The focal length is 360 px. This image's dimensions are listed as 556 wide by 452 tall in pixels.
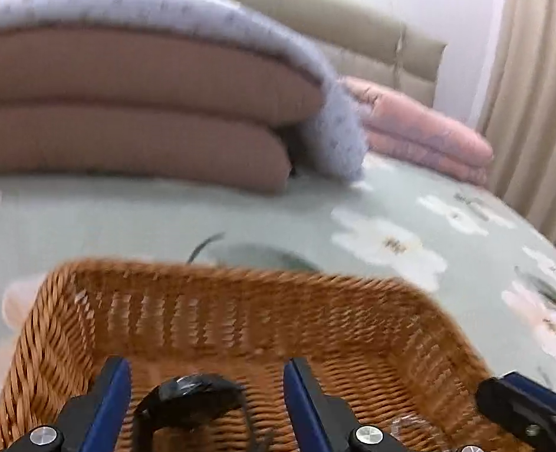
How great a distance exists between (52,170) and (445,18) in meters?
2.189

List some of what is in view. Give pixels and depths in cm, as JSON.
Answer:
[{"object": "black strap wristwatch", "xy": [197, 442], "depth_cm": 17.1}]

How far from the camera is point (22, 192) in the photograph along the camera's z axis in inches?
15.19

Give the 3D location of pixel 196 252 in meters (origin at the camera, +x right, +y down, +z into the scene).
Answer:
(-0.084, 0.027, 0.369)

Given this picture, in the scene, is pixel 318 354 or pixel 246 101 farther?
pixel 246 101

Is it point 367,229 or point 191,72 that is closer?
point 191,72

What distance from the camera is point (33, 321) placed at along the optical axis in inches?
5.87

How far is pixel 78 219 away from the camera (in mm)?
364

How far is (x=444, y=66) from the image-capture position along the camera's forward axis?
1.875 meters

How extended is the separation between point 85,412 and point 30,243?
301 mm

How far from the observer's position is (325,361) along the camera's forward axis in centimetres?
26.0

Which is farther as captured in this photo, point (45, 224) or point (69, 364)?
point (45, 224)

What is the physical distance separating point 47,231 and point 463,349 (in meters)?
0.402

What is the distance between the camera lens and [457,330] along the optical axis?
0.827ft

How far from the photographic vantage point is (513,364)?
0.341 meters

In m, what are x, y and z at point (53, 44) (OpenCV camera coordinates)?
(-0.279, -0.254, 0.372)

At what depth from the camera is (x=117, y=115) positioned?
1.468ft

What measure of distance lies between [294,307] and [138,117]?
356 mm
